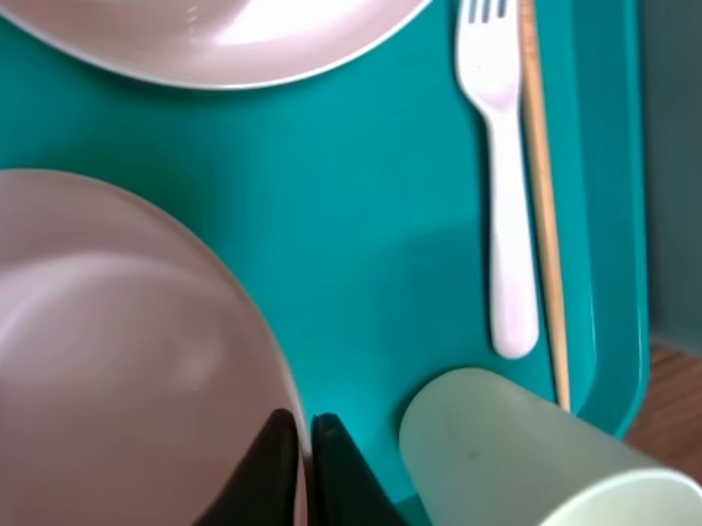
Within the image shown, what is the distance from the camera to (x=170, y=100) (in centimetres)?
15.3

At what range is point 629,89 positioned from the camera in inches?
7.59

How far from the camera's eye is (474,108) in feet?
0.616

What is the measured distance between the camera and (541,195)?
0.203m

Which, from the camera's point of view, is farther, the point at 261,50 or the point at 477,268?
the point at 477,268

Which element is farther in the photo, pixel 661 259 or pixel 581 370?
pixel 581 370

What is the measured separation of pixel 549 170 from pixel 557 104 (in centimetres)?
2.6

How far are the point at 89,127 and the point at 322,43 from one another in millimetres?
80

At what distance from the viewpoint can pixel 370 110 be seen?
0.575 feet

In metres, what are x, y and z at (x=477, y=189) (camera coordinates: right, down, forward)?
(0.050, -0.030, 0.197)

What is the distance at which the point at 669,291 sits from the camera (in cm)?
21.6

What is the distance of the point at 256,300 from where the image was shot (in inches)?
7.05

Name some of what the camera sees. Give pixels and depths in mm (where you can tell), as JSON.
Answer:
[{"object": "cup", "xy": [524, 460], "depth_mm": 150}, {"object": "bowl", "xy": [56, 351]}, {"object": "tray", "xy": [378, 219], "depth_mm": 187}]

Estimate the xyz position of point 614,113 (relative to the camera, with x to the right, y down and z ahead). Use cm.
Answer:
(10.4, -5.9, 19.8)

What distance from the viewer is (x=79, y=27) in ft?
0.412

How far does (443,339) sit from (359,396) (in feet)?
0.144

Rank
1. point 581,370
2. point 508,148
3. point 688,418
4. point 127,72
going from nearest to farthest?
point 127,72, point 508,148, point 581,370, point 688,418

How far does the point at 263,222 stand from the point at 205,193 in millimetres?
23
